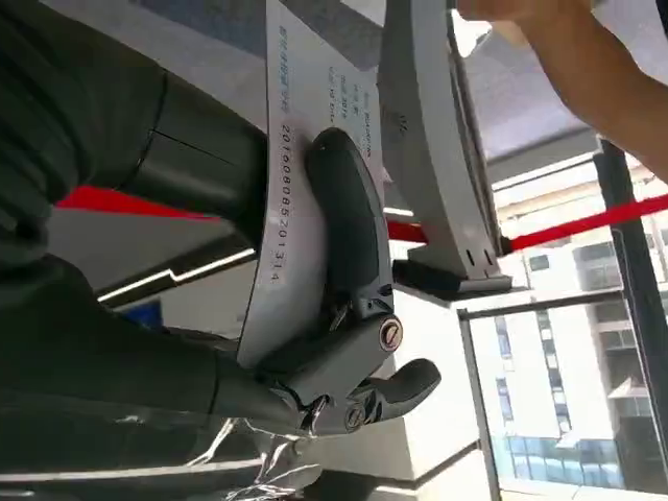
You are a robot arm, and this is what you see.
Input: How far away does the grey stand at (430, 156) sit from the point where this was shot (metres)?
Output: 1.25
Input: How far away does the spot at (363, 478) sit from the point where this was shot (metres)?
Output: 3.18
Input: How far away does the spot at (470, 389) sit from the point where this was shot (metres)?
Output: 3.67
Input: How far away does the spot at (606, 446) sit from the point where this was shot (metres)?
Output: 3.13
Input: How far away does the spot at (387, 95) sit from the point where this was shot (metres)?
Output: 1.37
